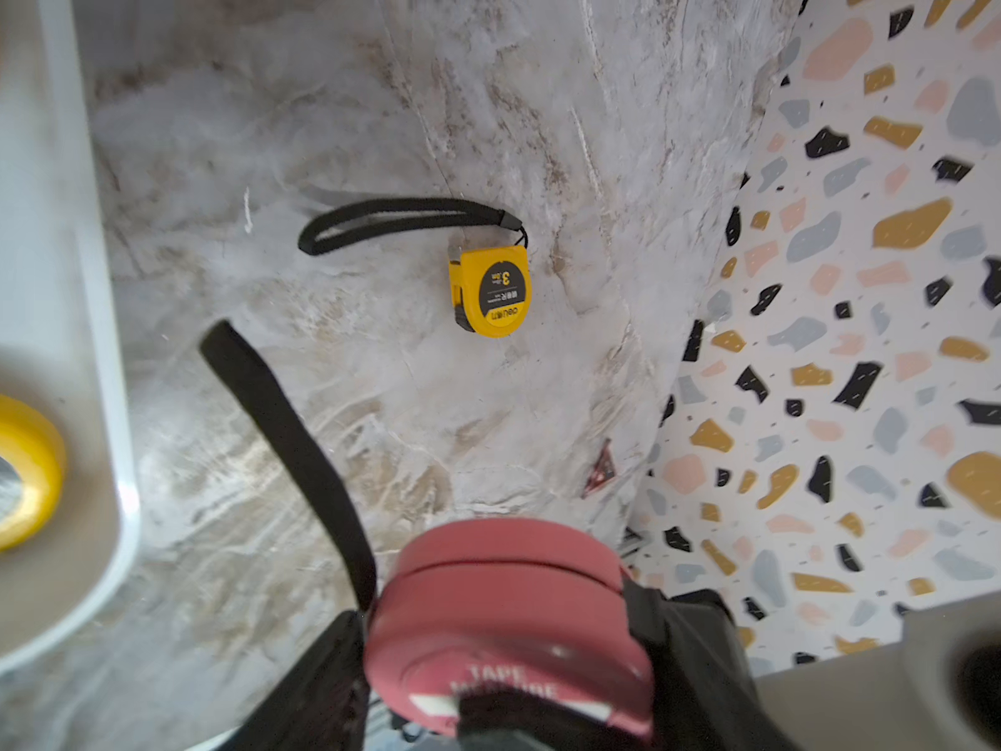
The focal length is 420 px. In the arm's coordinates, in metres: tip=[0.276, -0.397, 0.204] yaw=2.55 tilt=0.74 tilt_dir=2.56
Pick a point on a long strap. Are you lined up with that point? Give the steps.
Long strap: pixel (449, 212)
Spot straight below the gripper: (507, 628)
Offset right in the picture ≈ 0.117 m (measured parallel to the ground, though from here the point appears left of the landing spot)
Offset up in the picture ≈ 0.063 m
Picture right, in the arm's axes = (cos(yaw), sin(yaw)) = (cos(2.55), sin(2.55)) = (-0.830, 0.558)
Picture up, in the arm's axes = (-sin(yaw), cos(yaw)) = (-0.558, -0.830)
Move = offset right × picture right + offset up × picture up = 0.117 × (-0.830, 0.558) + 0.063 × (-0.558, -0.830) = (-0.132, 0.013) m
Target = tip + move = (0.276, -0.397) + (-0.132, 0.013) = (0.144, -0.384) m
Length of the move = √((-0.132)² + 0.013²) = 0.133 m
Lined up (within 0.02 m)? 0.133 ≥ 0.02, so no
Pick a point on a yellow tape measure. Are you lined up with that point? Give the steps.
Yellow tape measure: pixel (491, 275)
Spot straight below the gripper: (507, 628)
Offset right in the picture ≈ 0.130 m (measured parallel to the ground, though from here the point appears left of the landing spot)
Offset up in the picture ≈ 0.029 m
Picture right, in the arm's axes = (cos(yaw), sin(yaw)) = (cos(2.55), sin(2.55)) = (-0.830, 0.558)
Picture up, in the arm's axes = (-sin(yaw), cos(yaw)) = (-0.558, -0.830)
Move = offset right × picture right + offset up × picture up = 0.130 × (-0.830, 0.558) + 0.029 × (-0.558, -0.830) = (-0.124, 0.048) m
Target = tip + move = (0.276, -0.397) + (-0.124, 0.048) = (0.152, -0.349) m
Length of the move = √((-0.124)² + 0.048²) = 0.133 m
Lined up (within 0.02 m)? 0.133 ≥ 0.02, so no
